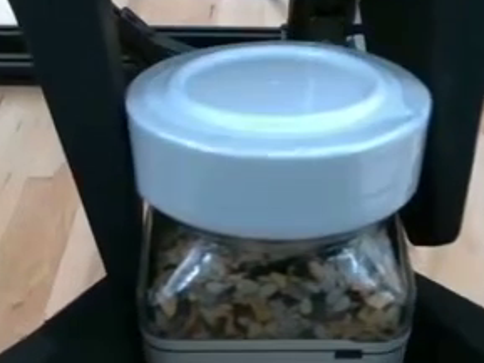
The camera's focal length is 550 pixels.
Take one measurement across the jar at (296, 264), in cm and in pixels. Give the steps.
Physical size ≈ 3.9 cm
Endpoints: (143, 264), (407, 264)
Apparent size = 407 − 143 = 264 px
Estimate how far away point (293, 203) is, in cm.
6.7
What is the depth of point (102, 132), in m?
0.079
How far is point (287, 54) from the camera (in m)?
0.088
